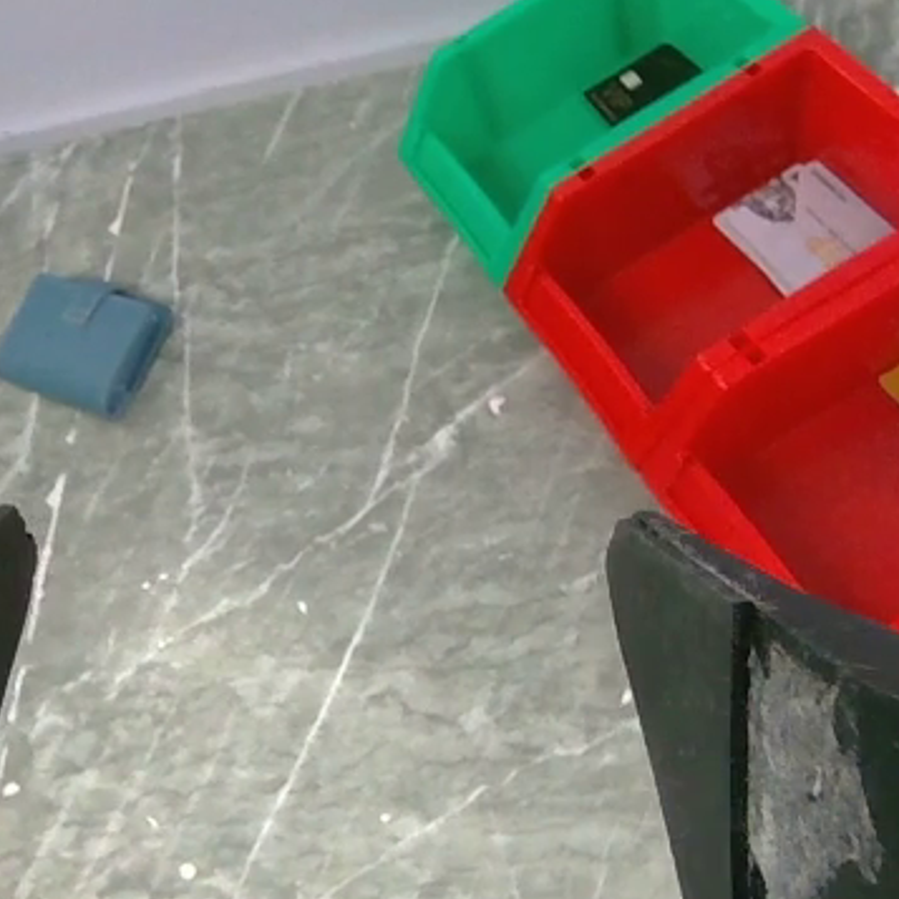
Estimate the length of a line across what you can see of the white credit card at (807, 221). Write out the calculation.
Real size ≈ 5.9 cm
Edge pixels: (751, 259), (851, 192)
Apparent size = √((851 − 751)² + (259 − 192)²) = 120 px
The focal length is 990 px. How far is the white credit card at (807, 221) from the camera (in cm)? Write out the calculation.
Distance from the camera = focal length × real size / apparent size = 990 × 5.9 / 120 = 48.7 cm
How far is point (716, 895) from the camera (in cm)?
10.7
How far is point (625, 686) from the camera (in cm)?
42.5
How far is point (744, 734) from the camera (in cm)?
9.9
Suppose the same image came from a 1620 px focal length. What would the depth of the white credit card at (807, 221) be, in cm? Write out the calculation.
Distance from the camera = focal length × real size / apparent size = 1620 × 5.9 / 120 = 79.7 cm
